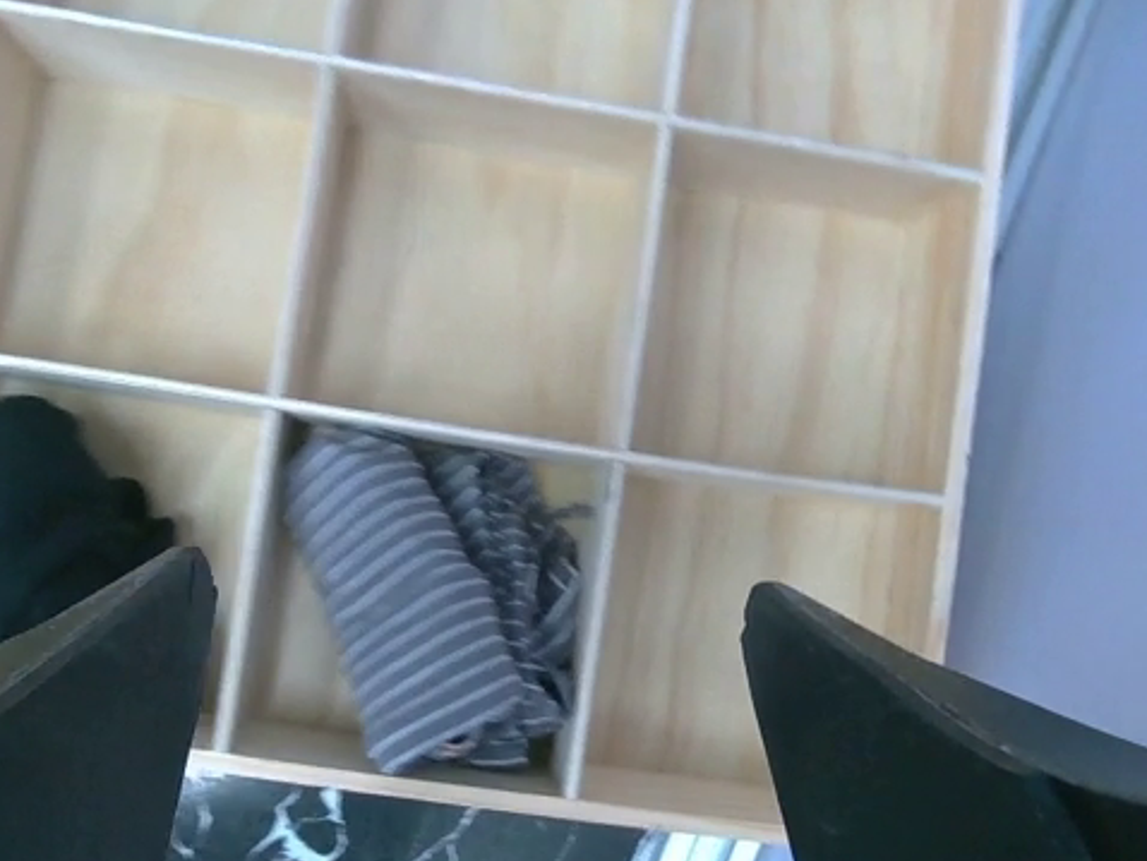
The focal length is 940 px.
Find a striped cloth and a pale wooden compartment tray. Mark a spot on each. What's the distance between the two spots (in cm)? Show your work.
Striped cloth: at (440, 560), depth ≈ 29.1 cm
Pale wooden compartment tray: at (605, 188), depth ≈ 34.3 cm
Offset across the image ≈ 14.4 cm
Depth offset = 34.3 − 29.1 = 5.2 cm
Distance = √(offset across the image² + depth offset²) = √(14.4² + 5.2²) = 15.3 cm
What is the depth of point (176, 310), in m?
0.33
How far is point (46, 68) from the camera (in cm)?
32.2
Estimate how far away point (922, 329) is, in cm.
33.6
